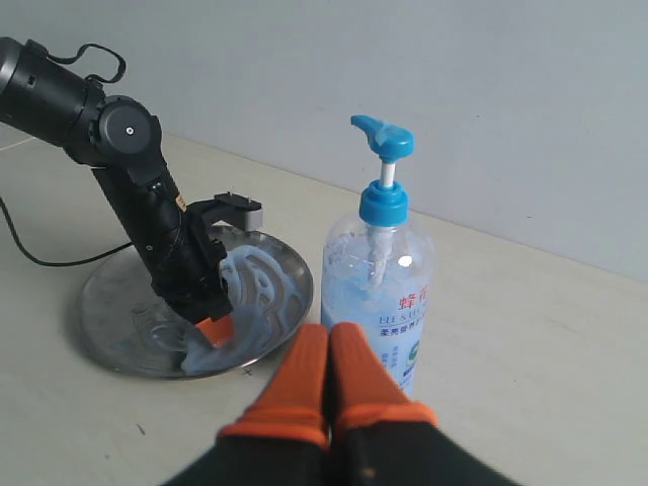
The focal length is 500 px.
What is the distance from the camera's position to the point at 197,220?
0.458 m

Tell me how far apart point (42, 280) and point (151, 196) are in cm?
28.2

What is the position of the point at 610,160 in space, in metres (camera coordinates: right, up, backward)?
(0.338, 0.074, -0.593)

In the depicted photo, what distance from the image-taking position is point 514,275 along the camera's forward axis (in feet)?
2.108

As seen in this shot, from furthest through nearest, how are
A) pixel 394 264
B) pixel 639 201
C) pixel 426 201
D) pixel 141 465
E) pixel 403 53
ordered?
pixel 426 201
pixel 403 53
pixel 639 201
pixel 141 465
pixel 394 264

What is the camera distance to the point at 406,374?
42.8 cm

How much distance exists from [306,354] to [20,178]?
872 mm

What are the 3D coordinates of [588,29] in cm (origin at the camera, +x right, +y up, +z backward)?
(28.6, 20.8, -54.1)

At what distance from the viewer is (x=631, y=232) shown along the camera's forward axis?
0.619 m

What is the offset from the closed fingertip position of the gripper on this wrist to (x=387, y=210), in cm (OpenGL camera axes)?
(4.5, 4.3, -23.9)

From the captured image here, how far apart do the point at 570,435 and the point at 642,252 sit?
290mm

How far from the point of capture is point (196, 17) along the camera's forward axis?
824mm

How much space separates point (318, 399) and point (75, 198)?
786 millimetres

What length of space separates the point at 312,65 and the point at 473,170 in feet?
0.929

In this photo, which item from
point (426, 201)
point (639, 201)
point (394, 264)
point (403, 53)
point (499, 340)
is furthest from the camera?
point (426, 201)

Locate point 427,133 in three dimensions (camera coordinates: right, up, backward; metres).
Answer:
(0.148, 0.127, -0.702)

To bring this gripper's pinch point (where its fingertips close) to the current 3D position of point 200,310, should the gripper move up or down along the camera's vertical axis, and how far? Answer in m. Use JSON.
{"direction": "down", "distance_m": 0.049}

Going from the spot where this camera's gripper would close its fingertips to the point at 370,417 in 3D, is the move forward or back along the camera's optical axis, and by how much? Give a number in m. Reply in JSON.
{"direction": "back", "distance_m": 0.043}

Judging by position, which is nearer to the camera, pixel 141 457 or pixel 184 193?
pixel 141 457

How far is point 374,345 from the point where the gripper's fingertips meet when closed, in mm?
283

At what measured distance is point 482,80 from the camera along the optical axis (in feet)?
2.061

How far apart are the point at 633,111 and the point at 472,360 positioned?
327mm

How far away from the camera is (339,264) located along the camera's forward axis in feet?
1.269

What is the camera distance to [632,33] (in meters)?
0.522

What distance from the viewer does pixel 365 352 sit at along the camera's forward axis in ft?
0.322

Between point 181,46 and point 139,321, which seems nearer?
point 139,321

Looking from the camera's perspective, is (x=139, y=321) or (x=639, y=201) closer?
(x=139, y=321)
